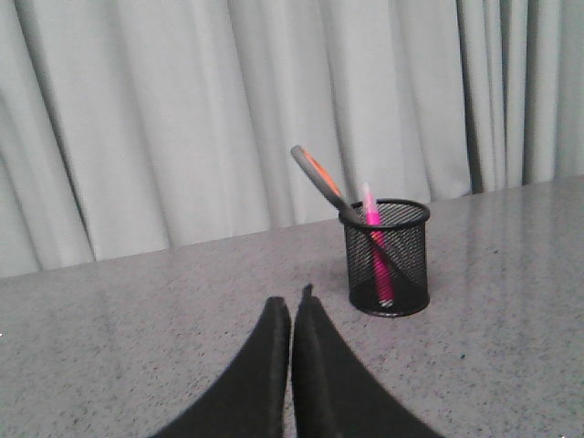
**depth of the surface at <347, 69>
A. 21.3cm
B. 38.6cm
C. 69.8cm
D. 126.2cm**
C

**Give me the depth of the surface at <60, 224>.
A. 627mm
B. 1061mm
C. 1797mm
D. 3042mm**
A

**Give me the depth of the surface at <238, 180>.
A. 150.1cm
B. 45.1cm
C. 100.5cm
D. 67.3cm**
D

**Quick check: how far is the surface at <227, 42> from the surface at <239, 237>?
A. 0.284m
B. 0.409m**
A

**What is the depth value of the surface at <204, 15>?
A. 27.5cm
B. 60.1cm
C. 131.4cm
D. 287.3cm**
B

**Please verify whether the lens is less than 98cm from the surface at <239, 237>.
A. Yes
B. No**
A

